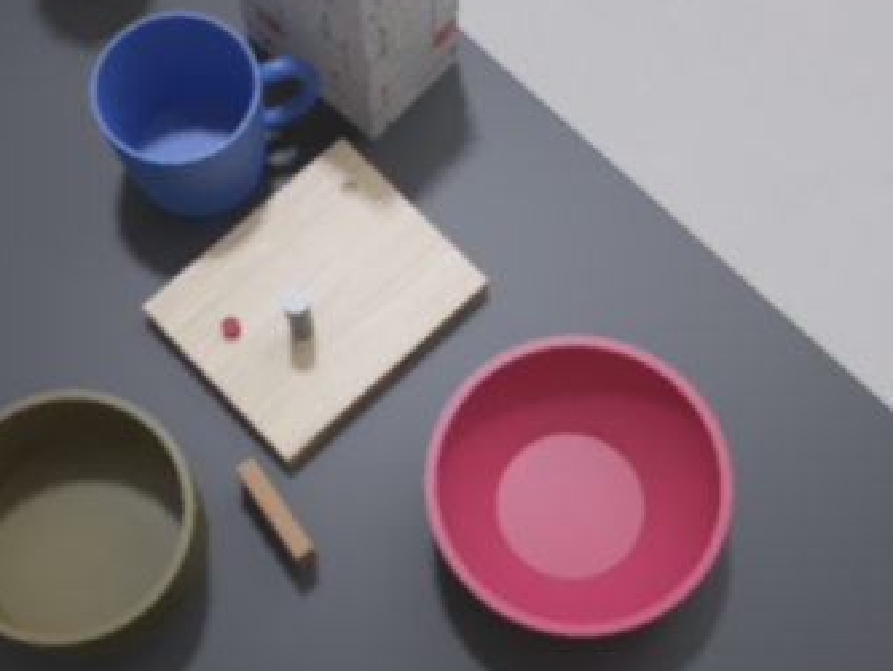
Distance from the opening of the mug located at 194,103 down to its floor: 81 mm
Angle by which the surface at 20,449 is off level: 87°
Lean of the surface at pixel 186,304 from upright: 90°
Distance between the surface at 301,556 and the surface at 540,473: 132 mm
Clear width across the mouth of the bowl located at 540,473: 139 mm
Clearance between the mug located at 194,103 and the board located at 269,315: 13 mm
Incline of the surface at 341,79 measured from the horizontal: 90°
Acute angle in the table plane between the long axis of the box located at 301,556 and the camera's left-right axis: 55°
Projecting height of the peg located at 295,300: 44 mm
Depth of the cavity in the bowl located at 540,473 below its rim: 54 mm
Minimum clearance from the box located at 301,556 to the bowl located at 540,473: 62 mm
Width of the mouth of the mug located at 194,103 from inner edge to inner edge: 81 mm
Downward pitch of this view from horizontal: 71°
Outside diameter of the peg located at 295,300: 13 mm
